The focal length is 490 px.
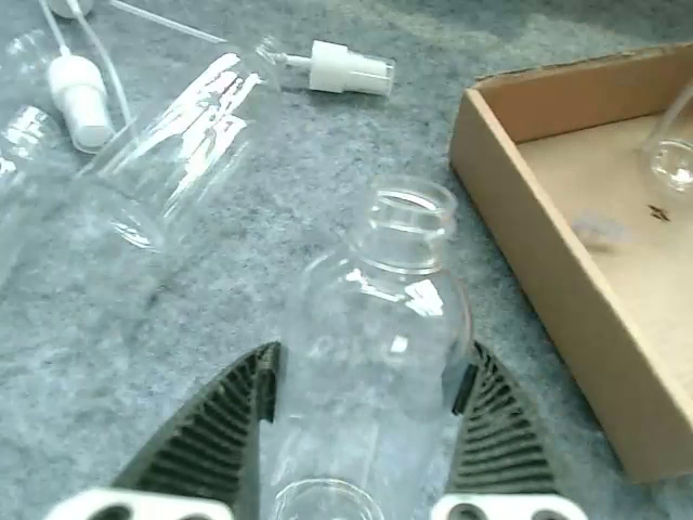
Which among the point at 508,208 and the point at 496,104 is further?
the point at 496,104

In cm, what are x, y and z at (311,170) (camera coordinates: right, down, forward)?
(-2.2, -4.2, 22.4)

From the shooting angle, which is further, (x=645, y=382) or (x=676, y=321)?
(x=676, y=321)

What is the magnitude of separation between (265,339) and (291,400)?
7.0 cm

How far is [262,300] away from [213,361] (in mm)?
29

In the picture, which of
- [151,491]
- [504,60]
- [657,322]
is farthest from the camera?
[504,60]

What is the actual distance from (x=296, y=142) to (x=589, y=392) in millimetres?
163

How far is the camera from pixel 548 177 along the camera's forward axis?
231 millimetres

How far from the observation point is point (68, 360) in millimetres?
172

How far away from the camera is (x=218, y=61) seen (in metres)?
0.256

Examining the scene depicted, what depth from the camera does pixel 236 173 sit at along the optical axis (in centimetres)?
22.0

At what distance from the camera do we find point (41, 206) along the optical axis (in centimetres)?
20.3

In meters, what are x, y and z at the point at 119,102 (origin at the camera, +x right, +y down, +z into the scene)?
(-0.115, -0.076, 0.235)

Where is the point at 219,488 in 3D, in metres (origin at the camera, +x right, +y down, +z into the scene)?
(-0.022, 0.035, 0.076)

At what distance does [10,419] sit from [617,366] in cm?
19.9

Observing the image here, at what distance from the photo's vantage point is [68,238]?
0.646ft

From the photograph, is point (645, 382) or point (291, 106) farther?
point (291, 106)

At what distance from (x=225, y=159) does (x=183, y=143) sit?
2.2 centimetres

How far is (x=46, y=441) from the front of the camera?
0.520ft

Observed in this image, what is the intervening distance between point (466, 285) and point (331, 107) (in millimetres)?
114

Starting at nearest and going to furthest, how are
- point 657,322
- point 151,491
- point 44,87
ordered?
point 151,491 < point 657,322 < point 44,87

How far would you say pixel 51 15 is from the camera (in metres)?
0.264

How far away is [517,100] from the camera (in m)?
0.216
